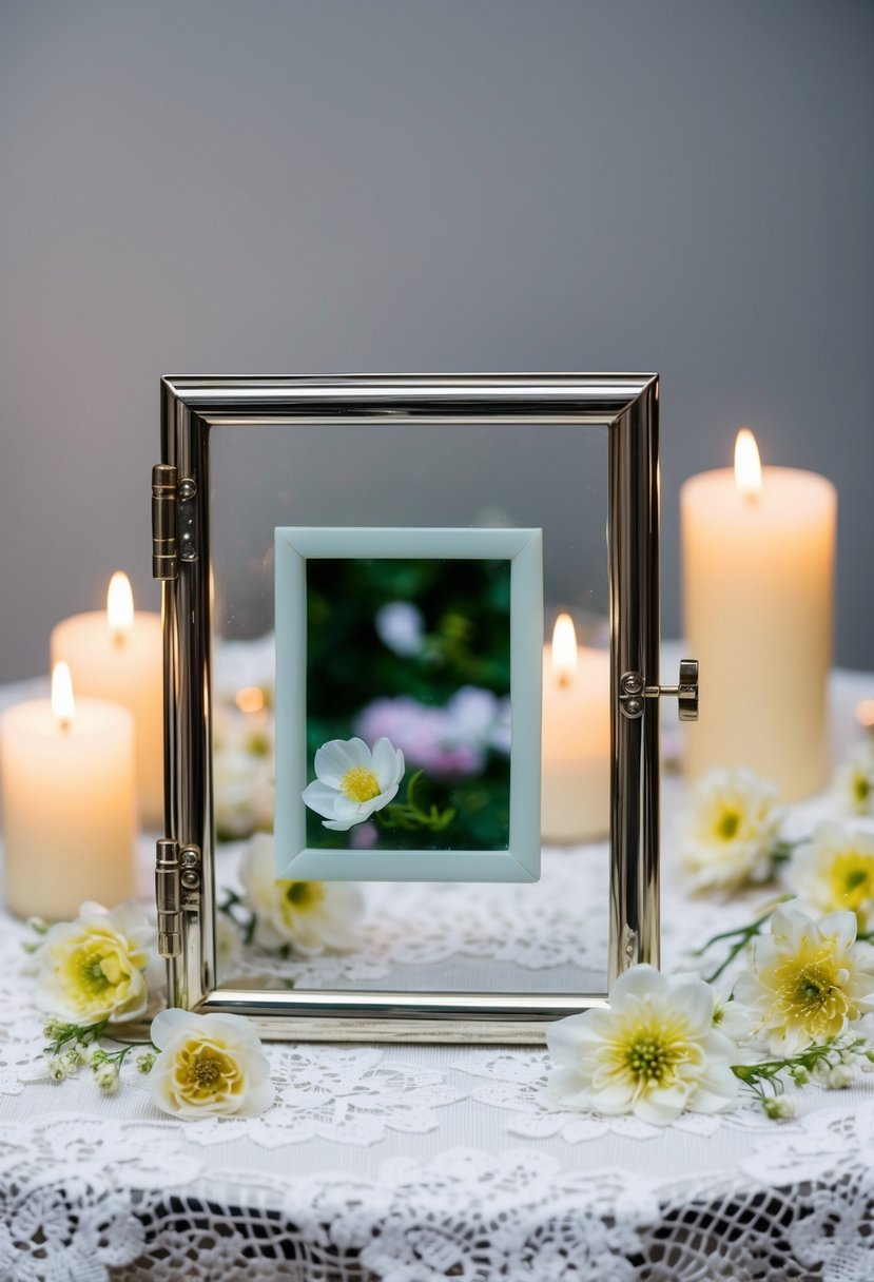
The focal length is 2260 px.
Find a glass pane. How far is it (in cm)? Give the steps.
Pixel: (429, 718)
Edge pixels: (394, 422), (438, 987)
Size in the image = sqrt((438 - 394)^2 + (987 - 422)^2) = 567 px
Physical size: about 20.9 cm
Distance = focal length * physical size / size in the image = 2260 * 20.9 / 567 = 83.3 cm
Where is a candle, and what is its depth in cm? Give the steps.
Pixel: (760, 618)
Edge pixels: (744, 428), (785, 800)
Size in the image = sqrt((785 - 744)^2 + (800 - 428)^2) = 374 px
Physical size: about 17.2 cm
Distance = focal length * physical size / size in the image = 2260 * 17.2 / 374 = 103.9 cm
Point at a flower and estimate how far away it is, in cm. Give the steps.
Pixel: (646, 1050)
Edge pixels: (554, 1057), (733, 1043)
Size in the image = sqrt((733 - 554)^2 + (1057 - 1043)^2) = 180 px
Physical size: about 6.3 cm
Distance = focal length * physical size / size in the image = 2260 * 6.3 / 180 = 79.1 cm
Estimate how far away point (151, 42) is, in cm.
120.9
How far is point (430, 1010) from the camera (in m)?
0.834
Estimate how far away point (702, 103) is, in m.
1.212
